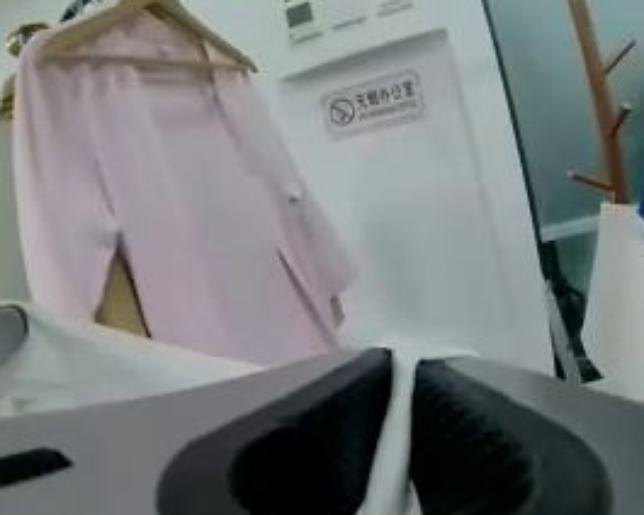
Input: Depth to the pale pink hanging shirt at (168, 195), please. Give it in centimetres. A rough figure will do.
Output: 50
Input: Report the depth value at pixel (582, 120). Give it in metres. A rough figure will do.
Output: 0.91
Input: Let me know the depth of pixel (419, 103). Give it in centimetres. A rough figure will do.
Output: 78
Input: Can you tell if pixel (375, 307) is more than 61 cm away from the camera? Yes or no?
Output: yes
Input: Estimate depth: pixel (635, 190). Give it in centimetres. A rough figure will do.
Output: 93
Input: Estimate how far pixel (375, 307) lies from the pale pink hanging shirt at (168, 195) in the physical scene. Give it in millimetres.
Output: 666
